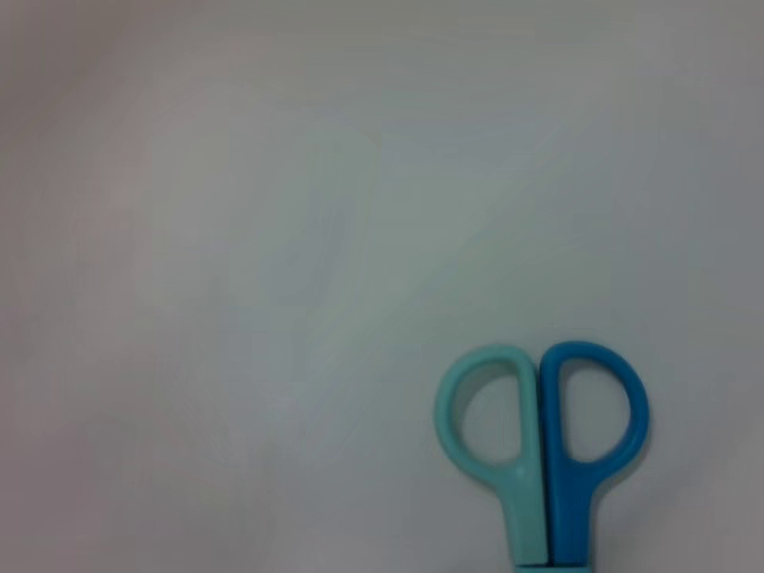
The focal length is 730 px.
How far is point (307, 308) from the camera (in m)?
0.201
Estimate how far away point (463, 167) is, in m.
0.200
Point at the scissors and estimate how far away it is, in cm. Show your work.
Position in the image: (544, 488)
Opposite edges: (448, 457), (635, 457)
Span in pixels = 635 - 448 = 187 px
True span: about 4.7 cm
Distance from the camera = focal length * true span / span in pixels = 730 * 4.7 / 187 = 18.3 cm
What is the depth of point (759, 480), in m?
0.187
